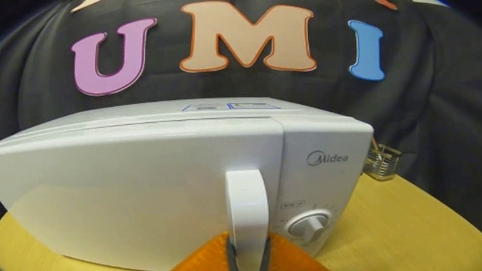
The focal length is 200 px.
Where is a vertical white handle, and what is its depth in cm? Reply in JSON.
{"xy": [247, 208], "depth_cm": 11.6}
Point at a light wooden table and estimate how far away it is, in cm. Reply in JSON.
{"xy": [413, 228], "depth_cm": 29.5}
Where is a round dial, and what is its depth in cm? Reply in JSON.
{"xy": [309, 224], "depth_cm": 16.6}
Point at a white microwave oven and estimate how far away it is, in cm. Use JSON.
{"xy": [145, 183], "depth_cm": 13.1}
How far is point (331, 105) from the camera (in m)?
0.55
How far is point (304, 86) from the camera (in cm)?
51.2
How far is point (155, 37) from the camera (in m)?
0.40
